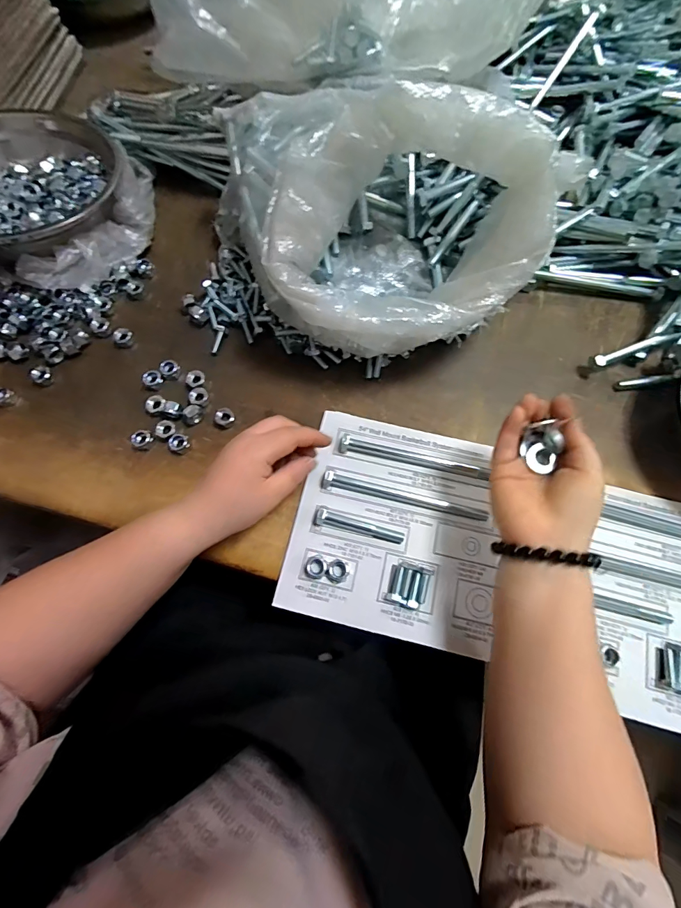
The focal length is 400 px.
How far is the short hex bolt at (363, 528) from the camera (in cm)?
36.2
